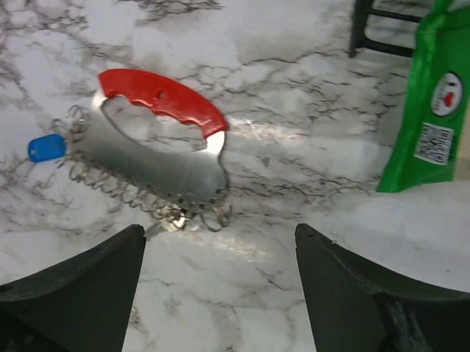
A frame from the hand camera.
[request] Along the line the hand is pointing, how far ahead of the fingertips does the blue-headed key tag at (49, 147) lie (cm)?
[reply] 13.1 cm.
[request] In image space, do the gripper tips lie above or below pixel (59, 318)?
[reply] Above.
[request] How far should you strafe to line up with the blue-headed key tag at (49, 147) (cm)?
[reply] 15.9 cm left.
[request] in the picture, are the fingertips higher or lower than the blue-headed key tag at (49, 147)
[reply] Lower.
